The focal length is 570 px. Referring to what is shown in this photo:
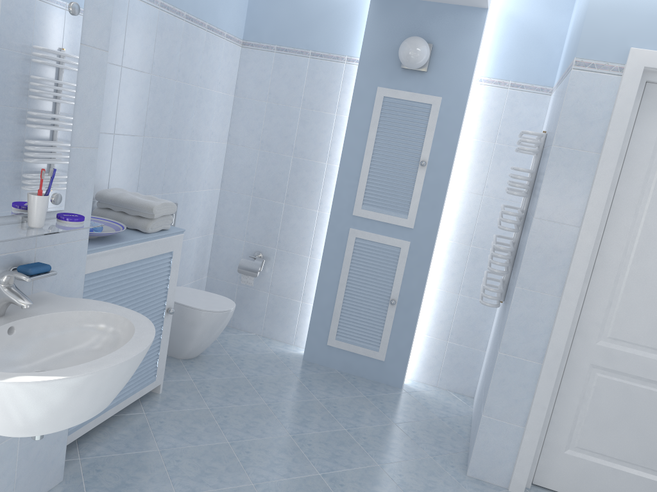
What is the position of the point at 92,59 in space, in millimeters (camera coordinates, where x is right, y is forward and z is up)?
(-784, 1891, 620)

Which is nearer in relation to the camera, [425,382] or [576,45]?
[576,45]

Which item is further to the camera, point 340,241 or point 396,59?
point 340,241

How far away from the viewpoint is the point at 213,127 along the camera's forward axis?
382cm

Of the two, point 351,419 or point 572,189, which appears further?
point 351,419

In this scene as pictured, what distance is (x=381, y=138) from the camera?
3.55m

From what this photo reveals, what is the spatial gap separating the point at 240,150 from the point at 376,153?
1040 millimetres

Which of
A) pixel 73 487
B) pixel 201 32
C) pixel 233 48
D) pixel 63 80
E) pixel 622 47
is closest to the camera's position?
pixel 63 80

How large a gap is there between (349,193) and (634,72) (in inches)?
69.2

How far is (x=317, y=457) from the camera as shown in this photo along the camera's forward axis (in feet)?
9.09

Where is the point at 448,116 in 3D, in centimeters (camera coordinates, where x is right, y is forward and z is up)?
(72, 342, 78)

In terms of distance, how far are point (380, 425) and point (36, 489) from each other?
5.76ft

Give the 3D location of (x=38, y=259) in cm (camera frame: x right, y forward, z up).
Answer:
(-95, 187, -4)

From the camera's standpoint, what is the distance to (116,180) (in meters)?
2.97

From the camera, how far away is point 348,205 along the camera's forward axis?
367 cm

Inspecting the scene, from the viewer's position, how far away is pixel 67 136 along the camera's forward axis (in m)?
1.86

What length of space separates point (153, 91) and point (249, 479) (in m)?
2.05

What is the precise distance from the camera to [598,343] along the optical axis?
2710mm

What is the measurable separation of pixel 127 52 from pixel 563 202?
2204mm

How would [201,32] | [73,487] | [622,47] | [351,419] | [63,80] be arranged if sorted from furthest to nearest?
[201,32] > [351,419] > [622,47] > [73,487] > [63,80]

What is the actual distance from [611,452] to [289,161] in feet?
8.48

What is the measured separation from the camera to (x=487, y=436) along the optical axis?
281 cm

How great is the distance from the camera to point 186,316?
343 cm
